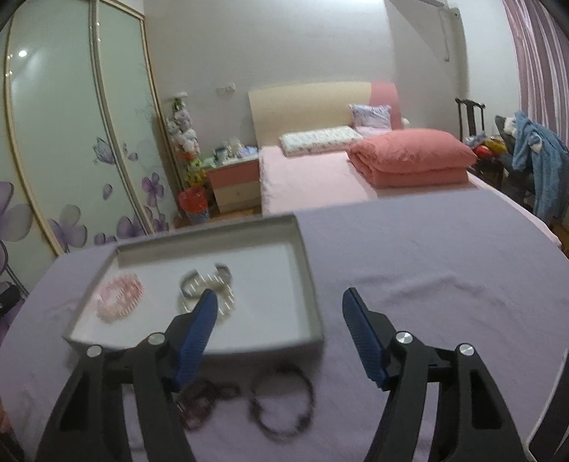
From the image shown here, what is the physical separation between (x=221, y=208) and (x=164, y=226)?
0.531 metres

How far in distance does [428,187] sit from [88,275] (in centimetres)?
137.8

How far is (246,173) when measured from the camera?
1.859 m

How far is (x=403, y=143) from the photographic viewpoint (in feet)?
3.321

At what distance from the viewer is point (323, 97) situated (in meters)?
1.811

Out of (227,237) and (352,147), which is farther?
(352,147)

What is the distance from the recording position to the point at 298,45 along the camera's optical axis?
1.593 metres

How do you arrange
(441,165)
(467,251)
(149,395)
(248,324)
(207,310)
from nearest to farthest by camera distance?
(149,395) → (207,310) → (248,324) → (467,251) → (441,165)

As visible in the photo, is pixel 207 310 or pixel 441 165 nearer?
pixel 207 310

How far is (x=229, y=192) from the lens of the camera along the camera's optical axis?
6.388ft

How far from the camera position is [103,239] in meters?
1.005

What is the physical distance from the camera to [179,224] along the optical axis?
2.000 m

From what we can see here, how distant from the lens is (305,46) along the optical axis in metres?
1.599

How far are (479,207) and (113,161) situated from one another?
1.735 m

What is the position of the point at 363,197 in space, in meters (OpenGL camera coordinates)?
(0.368, 0.156, -1.030)

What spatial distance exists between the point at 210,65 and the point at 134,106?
0.772 meters

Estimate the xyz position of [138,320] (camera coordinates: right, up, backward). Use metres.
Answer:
(-0.180, -0.110, -0.229)

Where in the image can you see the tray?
(309, 291)
